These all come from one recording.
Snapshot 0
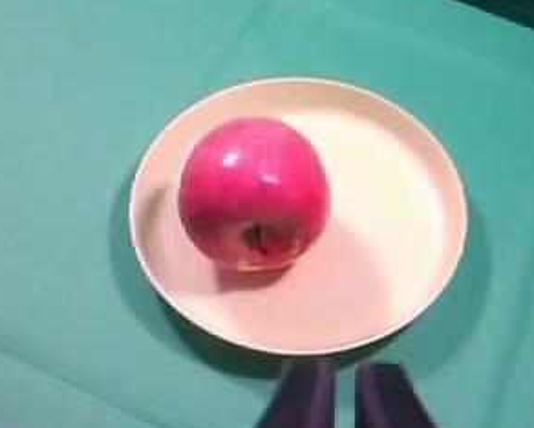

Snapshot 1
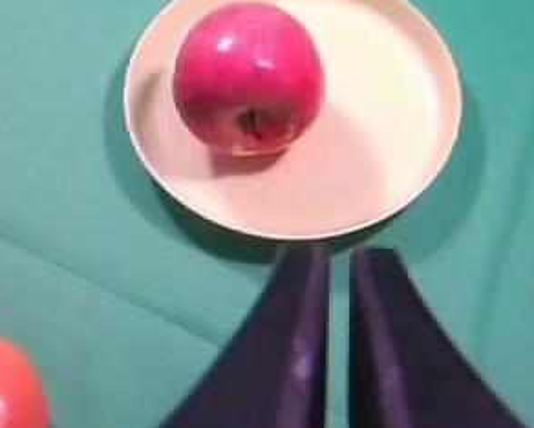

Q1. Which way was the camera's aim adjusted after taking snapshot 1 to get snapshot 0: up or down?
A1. Up

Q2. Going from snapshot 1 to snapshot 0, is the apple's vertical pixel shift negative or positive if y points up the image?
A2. Negative

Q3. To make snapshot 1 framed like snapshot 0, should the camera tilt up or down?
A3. Up

